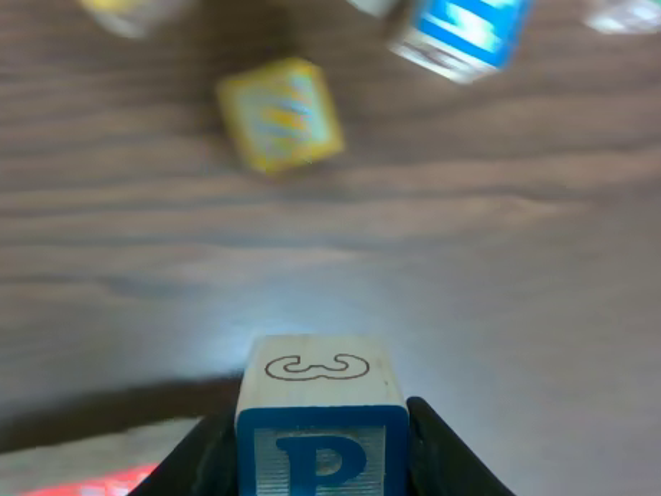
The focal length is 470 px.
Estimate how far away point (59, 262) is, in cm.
18.2
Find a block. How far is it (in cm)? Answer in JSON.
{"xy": [322, 410], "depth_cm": 7.8}
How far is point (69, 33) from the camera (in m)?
0.167
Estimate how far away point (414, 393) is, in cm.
21.2
